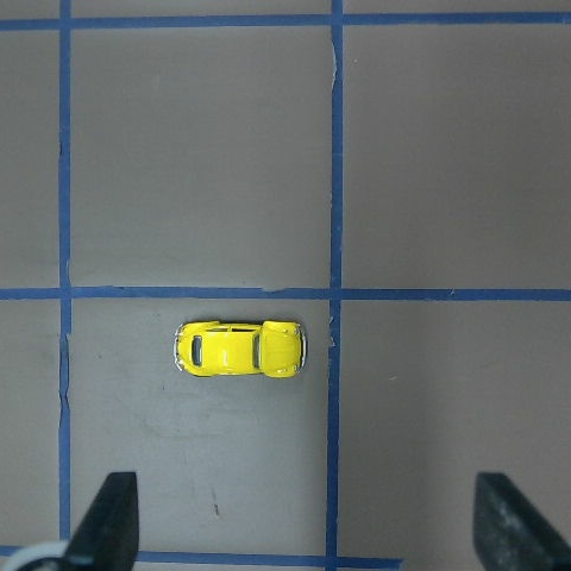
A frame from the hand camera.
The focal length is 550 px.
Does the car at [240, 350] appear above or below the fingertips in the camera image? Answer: above
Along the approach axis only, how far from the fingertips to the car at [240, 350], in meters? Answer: 0.295 m
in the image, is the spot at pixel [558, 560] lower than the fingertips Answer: yes
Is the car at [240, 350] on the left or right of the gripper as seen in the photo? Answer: left
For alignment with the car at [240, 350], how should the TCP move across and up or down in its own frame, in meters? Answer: 0.028 m left, then 0.026 m down
